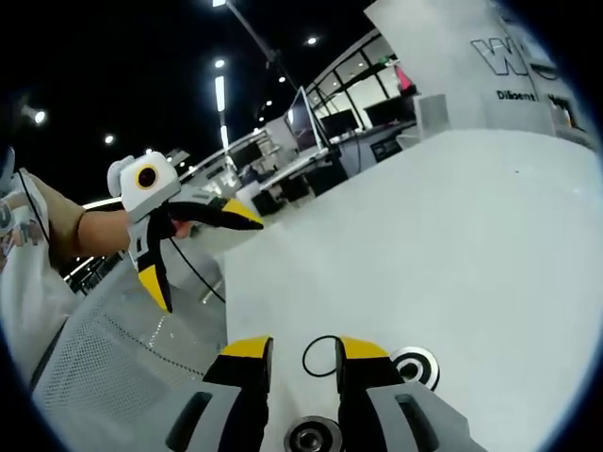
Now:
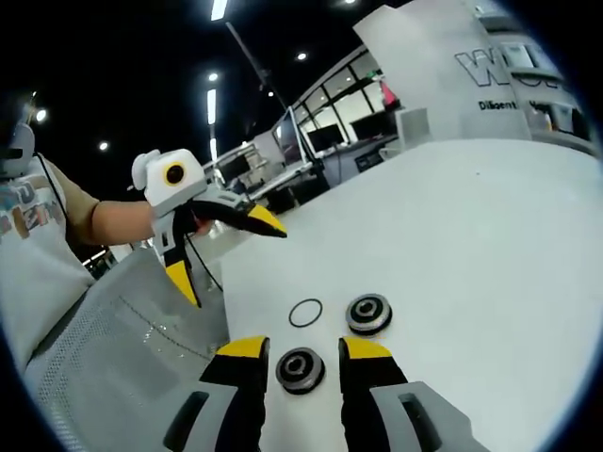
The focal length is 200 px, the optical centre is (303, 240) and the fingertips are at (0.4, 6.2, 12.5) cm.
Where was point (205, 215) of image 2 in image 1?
[181, 216]
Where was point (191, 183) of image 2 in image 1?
[164, 185]
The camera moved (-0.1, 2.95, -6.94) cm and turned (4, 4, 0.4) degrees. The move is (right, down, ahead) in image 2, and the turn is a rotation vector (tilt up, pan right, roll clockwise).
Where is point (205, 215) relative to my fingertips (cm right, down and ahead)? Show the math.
In image 1: (181, 216)
Lens distortion: too large to triangulate
Estimated depth ~ 23.0 cm
Right of the camera ~ -12.4 cm
Down from the camera ~ -3.2 cm
From the fingertips = (right, down, depth) - fingertips = (-12.4, -3.2, 23.0) - (0.4, 6.2, 12.5) = (-12.8, -9.4, 10.5) cm
Would the fingertips close on that exact spot? no
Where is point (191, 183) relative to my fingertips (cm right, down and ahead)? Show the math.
In image 1: (164, 185)
Lens distortion: too large to triangulate
Estimated depth ~ 20.5 cm
Right of the camera ~ -13.4 cm
Down from the camera ~ -6.8 cm
From the fingertips = (right, down, depth) - fingertips = (-13.4, -6.8, 20.5) - (0.4, 6.2, 12.5) = (-13.8, -13.0, 8.0) cm
Would the fingertips close on that exact spot? no
